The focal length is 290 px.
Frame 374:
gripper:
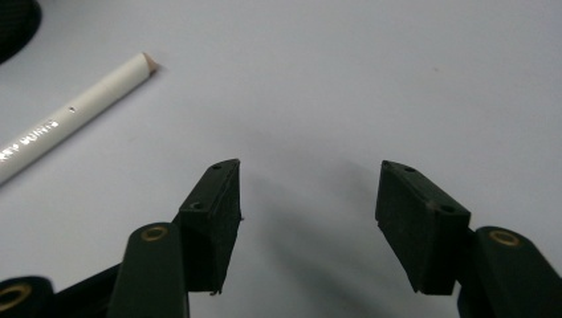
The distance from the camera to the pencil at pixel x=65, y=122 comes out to 0.145 m.
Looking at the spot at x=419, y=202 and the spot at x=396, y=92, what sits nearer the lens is the spot at x=419, y=202.
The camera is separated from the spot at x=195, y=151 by 0.143 m.
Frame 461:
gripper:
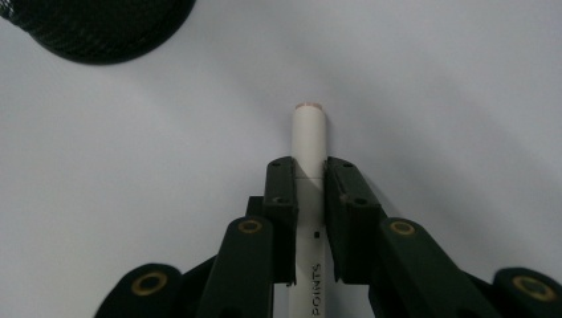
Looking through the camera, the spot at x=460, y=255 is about 0.109 m away.
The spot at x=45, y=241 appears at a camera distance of 0.114 m.
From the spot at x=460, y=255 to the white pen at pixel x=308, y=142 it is 0.075 m.
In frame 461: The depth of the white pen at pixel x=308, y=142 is 0.091 m.
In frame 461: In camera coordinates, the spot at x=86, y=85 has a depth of 0.122 m.
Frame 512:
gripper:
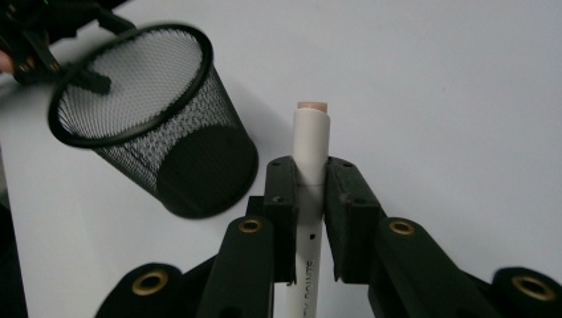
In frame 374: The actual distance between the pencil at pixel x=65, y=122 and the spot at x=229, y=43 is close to 0.098 m.
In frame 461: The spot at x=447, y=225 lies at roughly 0.111 m from the camera.
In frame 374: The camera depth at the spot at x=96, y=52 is 0.178 m.
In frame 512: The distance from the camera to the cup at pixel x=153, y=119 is 0.127 m.
